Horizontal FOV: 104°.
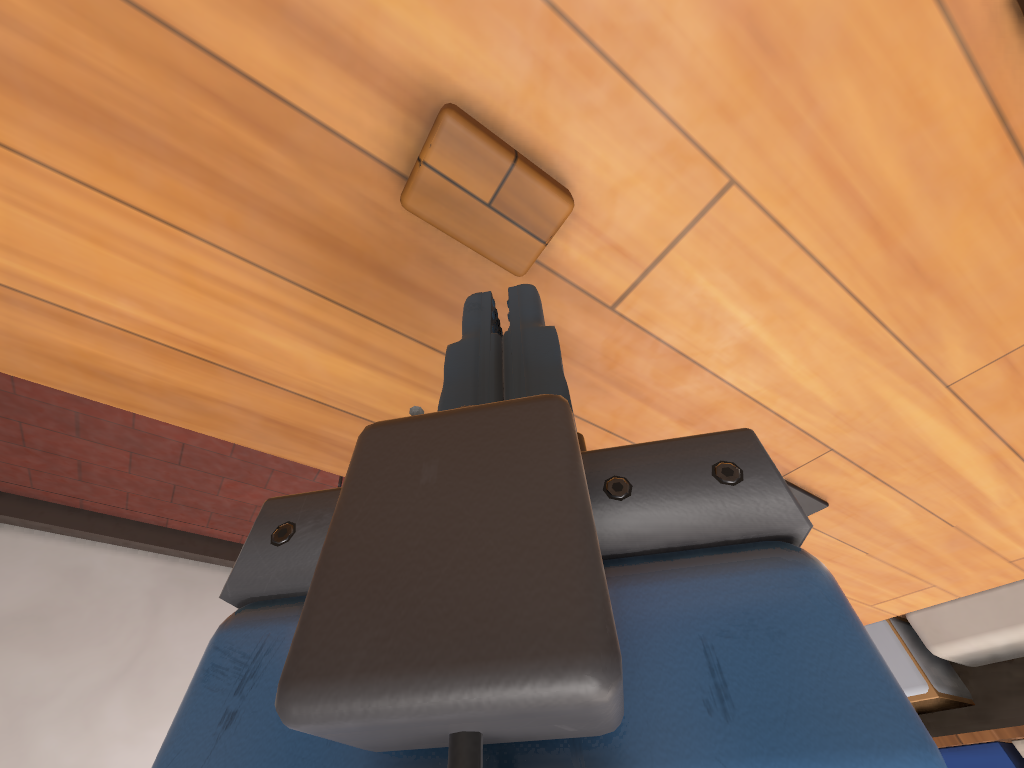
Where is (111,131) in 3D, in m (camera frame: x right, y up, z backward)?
(-0.224, 0.141, -0.226)

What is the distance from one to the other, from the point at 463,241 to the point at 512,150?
0.057m

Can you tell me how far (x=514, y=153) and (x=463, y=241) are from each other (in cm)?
5.7

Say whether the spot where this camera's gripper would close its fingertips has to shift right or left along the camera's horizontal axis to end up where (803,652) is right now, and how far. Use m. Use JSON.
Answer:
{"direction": "right", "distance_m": 0.036}

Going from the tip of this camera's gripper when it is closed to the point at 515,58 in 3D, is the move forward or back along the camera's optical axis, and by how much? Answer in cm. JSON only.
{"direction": "forward", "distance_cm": 5.4}

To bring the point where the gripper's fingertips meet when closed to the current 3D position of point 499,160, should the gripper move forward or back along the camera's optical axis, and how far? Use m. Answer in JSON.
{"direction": "forward", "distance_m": 0.064}

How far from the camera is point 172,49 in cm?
20.4

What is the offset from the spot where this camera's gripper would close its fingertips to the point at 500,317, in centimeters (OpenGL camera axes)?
(-0.7, 2.7, -16.1)

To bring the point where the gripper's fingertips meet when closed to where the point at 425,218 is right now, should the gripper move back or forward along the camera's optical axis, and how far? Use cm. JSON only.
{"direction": "forward", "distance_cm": 8.4}

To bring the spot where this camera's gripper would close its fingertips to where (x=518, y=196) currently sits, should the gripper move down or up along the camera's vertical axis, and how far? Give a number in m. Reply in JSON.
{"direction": "up", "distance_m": 0.083}

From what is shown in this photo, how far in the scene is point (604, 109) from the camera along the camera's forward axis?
227 mm

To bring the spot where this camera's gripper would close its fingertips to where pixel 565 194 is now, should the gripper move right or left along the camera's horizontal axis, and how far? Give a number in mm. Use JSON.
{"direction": "right", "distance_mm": 33}

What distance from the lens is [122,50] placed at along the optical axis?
20.4cm

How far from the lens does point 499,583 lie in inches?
1.53

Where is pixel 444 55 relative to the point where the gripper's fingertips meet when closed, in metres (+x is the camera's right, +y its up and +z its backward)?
(-0.033, 0.145, -0.053)

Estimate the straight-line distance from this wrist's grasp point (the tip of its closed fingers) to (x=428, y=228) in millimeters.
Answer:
147

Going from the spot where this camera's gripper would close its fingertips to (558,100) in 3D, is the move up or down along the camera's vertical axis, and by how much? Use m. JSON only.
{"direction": "up", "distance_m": 0.132}

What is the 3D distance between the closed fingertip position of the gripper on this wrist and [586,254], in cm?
15.4

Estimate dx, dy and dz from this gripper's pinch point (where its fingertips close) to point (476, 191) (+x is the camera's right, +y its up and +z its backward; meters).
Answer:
(-0.018, 0.085, -0.074)

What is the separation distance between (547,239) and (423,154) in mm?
84
